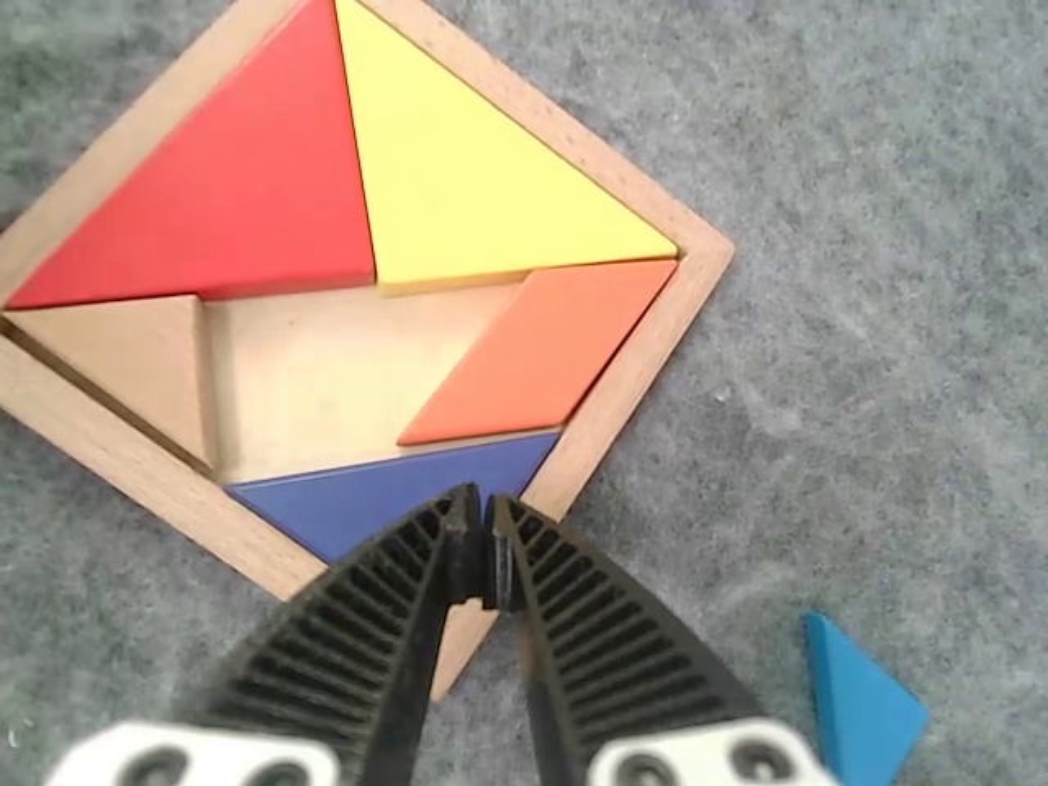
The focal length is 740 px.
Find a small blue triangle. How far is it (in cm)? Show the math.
Pixel: (860, 709)
Edge pixels: (817, 734), (880, 665)
Span in the image = sqrt((880 - 817)**2 + (734 - 665)**2) = 93 px
Physical span ~ 2.1 cm
Depth = focal length * physical span / span in the image = 740 * 2.1 / 93 = 16.7 cm
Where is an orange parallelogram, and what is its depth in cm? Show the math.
Pixel: (541, 351)
Edge pixels: (495, 320), (586, 392)
Span in the image = sqrt((586 - 495)**2 + (392 - 320)**2) = 116 px
Physical span ~ 2.5 cm
Depth = focal length * physical span / span in the image = 740 * 2.5 / 116 = 15.9 cm
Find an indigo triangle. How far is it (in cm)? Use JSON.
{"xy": [385, 493], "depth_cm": 15.1}
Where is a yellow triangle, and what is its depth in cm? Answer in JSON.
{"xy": [467, 182], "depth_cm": 16.4}
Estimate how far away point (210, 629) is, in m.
0.15
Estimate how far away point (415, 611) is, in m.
0.10
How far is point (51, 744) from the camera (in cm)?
13.7
